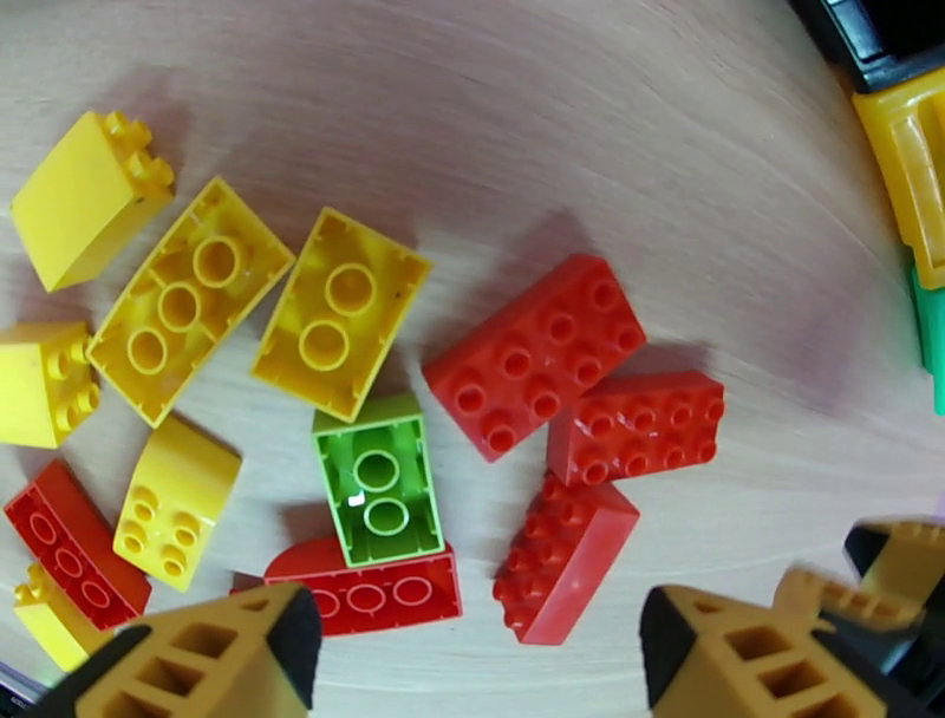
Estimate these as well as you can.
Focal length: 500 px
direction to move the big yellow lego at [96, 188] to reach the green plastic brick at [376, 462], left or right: right
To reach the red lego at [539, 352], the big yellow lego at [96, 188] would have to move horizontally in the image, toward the right.
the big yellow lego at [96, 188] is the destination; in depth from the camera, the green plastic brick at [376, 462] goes closer
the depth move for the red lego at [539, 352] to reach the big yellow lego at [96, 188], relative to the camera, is closer
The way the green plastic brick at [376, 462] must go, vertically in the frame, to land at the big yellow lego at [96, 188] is up.
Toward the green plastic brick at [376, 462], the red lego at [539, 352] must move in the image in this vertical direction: down.
